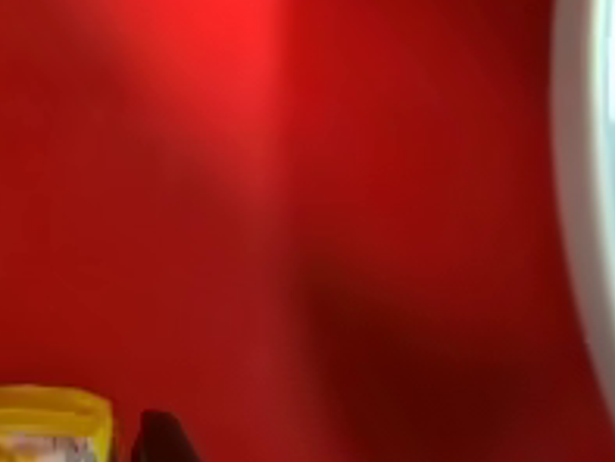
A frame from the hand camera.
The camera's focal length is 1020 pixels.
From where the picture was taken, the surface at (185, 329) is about 10.8 cm away.
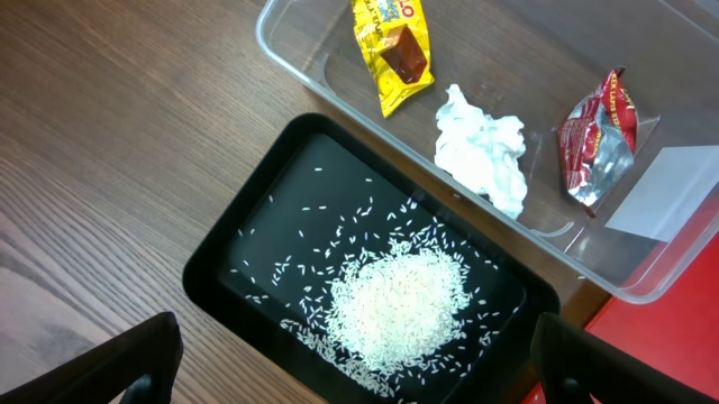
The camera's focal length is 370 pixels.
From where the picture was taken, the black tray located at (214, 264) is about 33.5 cm away.
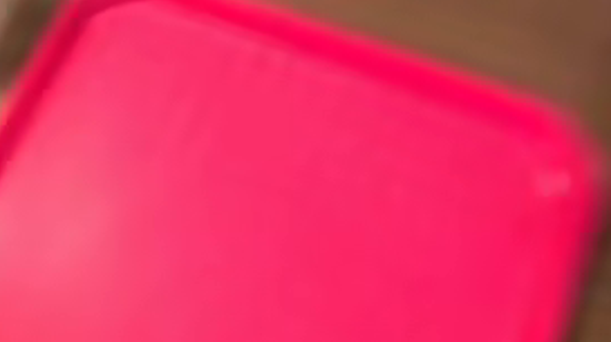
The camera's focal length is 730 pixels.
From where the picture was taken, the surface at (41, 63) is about 39.9 cm away.
